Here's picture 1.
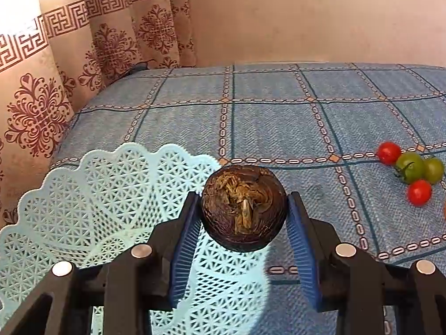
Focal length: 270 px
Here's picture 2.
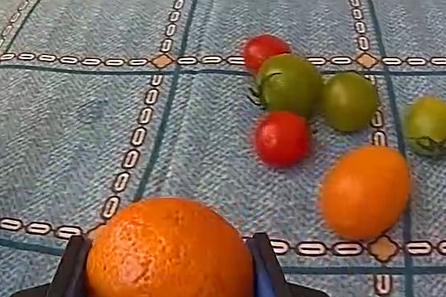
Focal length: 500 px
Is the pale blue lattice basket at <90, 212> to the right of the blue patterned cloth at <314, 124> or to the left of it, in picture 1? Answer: Left.
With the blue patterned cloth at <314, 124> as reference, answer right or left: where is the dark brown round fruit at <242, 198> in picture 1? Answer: Left.
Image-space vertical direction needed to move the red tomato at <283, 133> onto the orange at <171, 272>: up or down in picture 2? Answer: Down.
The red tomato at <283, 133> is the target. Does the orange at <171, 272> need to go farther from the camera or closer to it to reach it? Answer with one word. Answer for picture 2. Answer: Farther.
